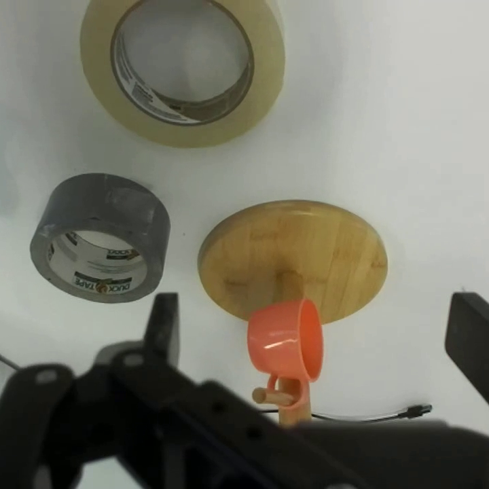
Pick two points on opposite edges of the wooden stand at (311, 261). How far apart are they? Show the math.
True size: about 15.2 cm
Opposite edges: (199, 257), (386, 264)
Size in the image = sqrt((386 - 199)^2 + (264 - 257)^2) = 187 px
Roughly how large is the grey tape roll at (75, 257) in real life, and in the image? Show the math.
True size: about 9.4 cm
Opposite edges: (40, 221), (165, 255)
Size in the image = sqrt((165 - 40)^2 + (255 - 221)^2) = 130 px
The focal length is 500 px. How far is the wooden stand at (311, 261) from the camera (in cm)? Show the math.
Distance = focal length * true size / size in the image = 500 * 15.2 / 187 = 40.6 cm
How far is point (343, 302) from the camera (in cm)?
44.2
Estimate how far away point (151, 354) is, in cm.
11.9
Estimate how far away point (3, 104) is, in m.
0.341
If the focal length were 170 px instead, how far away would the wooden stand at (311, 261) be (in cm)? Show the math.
Distance = focal length * true size / size in the image = 170 * 15.2 / 187 = 13.8 cm
